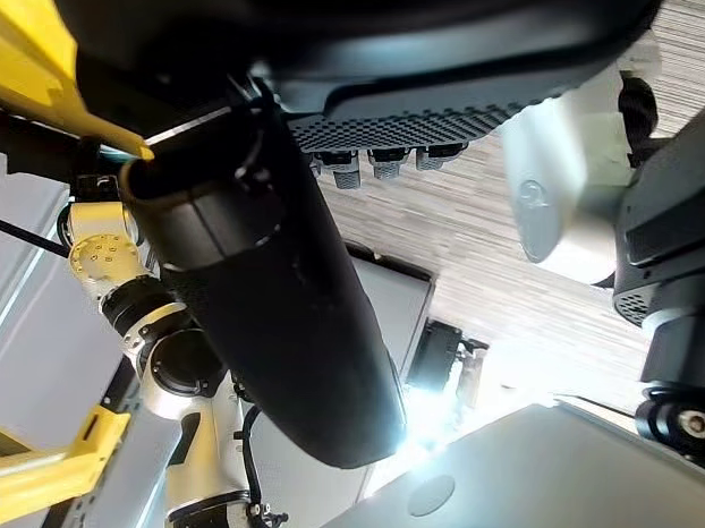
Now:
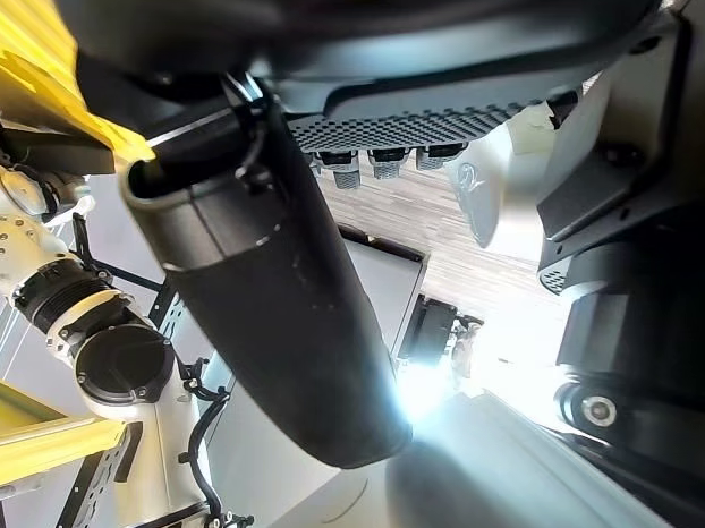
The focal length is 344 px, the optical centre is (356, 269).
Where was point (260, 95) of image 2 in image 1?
on the gripper
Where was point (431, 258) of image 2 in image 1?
[439, 278]
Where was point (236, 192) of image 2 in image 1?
on the gripper
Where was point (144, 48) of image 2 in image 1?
on the gripper
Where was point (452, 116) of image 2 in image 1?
on the gripper
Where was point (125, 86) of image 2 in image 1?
on the gripper
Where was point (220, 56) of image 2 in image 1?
on the gripper
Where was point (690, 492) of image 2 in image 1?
out of view
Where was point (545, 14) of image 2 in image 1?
on the gripper
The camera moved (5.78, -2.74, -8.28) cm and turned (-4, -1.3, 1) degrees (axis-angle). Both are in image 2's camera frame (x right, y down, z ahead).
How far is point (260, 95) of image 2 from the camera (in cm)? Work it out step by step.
Same point in image 1: it moves with the camera, so can't triangulate
Depth ~ 5.1 cm
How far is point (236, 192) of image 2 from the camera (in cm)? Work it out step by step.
Same point in image 1: it moves with the camera, so can't triangulate
Depth ~ 5.2 cm
